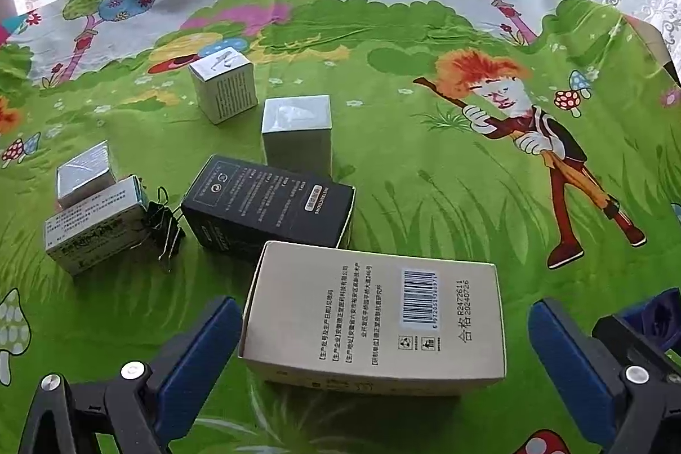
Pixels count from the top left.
distance from the black box located at 272,210 to the black binder clip located at 165,225 is roughly 70 mm
The black box located at 272,210 has a width of 47 mm.
The scene depth at the small silver box located at 84,174 is 152 mm.
Of the two, the small green-and-white box located at 97,227 and the green cartoon tablecloth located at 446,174, the farther is the green cartoon tablecloth.
Looking at the black binder clip and the cream box located at 376,317, the camera sits closer to the cream box.
